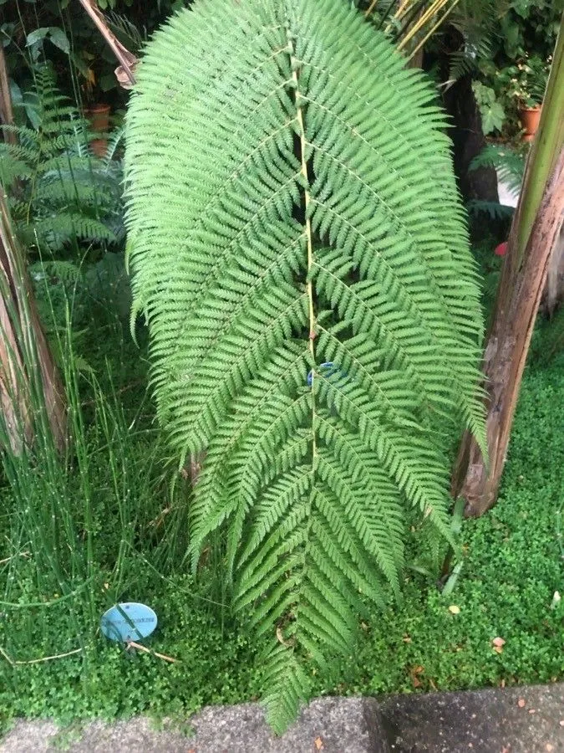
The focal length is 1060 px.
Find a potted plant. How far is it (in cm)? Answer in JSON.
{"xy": [530, 92], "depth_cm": 378.1}
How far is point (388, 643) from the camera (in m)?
2.18
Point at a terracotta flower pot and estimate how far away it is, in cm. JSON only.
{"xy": [99, 126], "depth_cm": 362.6}
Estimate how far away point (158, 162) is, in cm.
172.6
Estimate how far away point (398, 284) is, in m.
1.73
